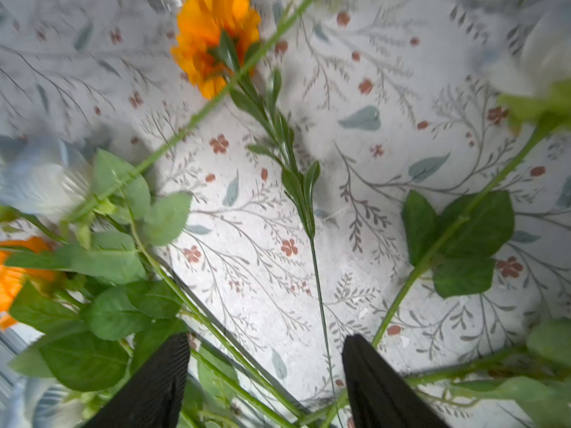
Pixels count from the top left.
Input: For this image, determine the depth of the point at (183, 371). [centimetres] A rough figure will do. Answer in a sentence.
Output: The distance from the camera to the point at (183, 371) is 8 centimeters.
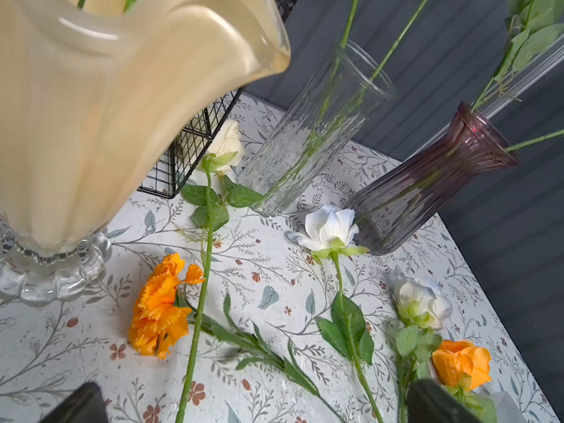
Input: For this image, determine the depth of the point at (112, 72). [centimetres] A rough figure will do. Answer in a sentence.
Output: The distance from the camera to the point at (112, 72) is 9 centimeters.
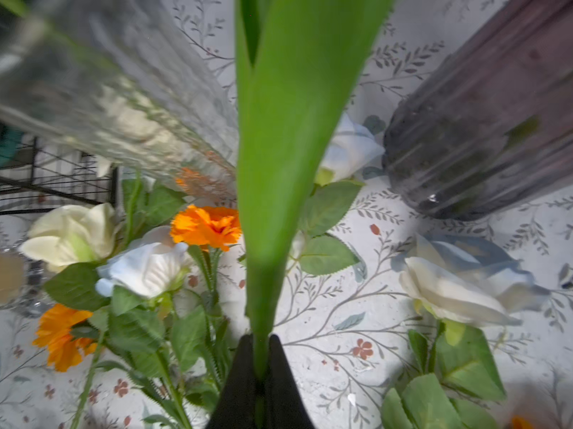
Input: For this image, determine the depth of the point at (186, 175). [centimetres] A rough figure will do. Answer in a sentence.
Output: The distance from the camera to the point at (186, 175) is 16 centimeters.
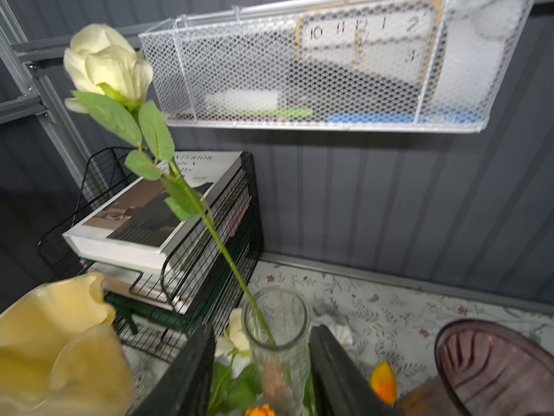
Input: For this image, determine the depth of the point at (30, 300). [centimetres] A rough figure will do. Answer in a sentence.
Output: The distance from the camera to the point at (30, 300) is 27 centimeters.
